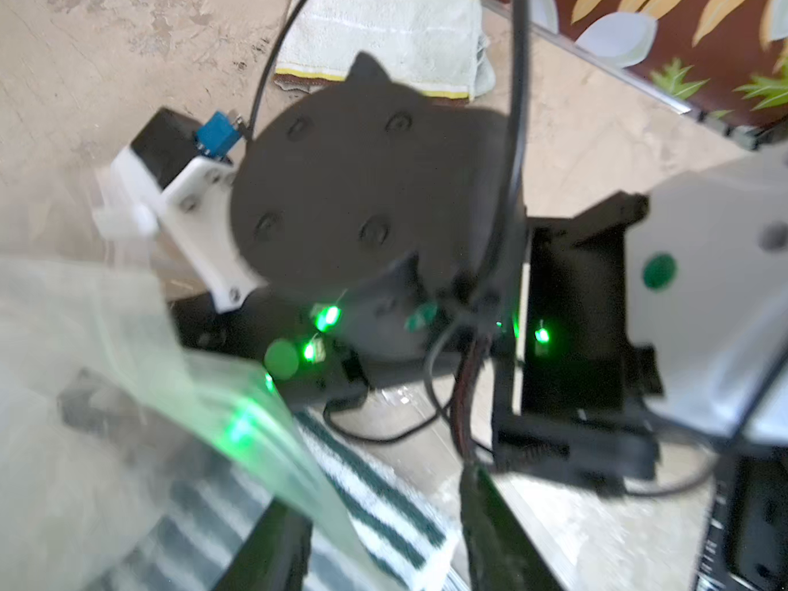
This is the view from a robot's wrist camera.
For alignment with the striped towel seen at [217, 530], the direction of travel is left.
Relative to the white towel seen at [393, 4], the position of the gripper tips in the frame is lower.
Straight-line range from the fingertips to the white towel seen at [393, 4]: 38 centimetres.
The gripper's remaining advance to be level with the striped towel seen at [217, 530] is 8 centimetres.
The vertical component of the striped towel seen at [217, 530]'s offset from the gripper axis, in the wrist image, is 15 centimetres down.
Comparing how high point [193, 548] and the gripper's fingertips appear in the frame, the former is lower.
